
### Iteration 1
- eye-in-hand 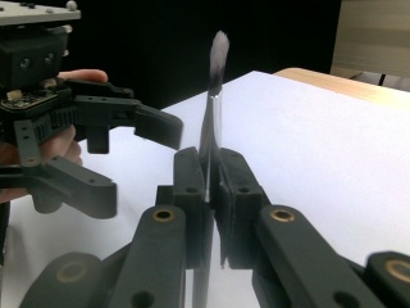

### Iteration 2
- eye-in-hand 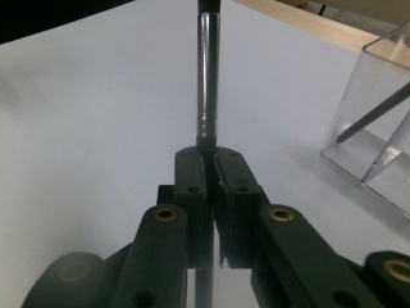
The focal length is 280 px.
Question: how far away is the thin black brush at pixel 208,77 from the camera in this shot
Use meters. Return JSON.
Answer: {"answer_m": 0.096}

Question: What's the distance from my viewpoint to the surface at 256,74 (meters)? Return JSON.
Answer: {"answer_m": 0.345}

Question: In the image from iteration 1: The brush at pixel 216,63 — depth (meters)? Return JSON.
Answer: {"answer_m": 0.092}

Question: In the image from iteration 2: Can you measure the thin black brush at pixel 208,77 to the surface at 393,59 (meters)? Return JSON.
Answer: {"answer_m": 0.177}

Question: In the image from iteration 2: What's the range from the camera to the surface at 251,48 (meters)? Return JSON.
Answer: {"answer_m": 0.386}

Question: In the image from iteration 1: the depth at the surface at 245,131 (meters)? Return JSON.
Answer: {"answer_m": 0.405}

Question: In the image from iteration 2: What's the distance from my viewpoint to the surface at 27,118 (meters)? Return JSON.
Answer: {"answer_m": 0.304}

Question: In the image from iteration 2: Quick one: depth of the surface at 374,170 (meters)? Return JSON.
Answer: {"answer_m": 0.221}

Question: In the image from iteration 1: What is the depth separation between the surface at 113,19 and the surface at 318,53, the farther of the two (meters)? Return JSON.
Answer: {"answer_m": 0.510}

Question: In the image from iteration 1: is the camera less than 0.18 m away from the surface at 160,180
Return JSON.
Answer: {"answer": false}

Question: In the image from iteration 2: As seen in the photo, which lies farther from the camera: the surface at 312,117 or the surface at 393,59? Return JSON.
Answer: {"answer": "surface at 312,117"}

